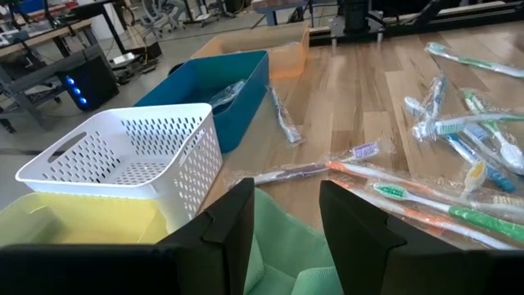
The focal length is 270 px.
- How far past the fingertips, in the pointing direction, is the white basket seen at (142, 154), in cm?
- 28.9 cm
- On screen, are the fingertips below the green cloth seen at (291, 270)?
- no
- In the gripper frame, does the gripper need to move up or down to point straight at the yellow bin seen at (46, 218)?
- down
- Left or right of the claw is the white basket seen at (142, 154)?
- left
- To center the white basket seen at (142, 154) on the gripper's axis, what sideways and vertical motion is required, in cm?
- 20.0 cm left, 9.2 cm down
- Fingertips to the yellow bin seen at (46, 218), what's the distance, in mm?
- 315 mm
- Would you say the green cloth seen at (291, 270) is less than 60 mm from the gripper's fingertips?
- no
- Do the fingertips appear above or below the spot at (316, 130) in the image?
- below
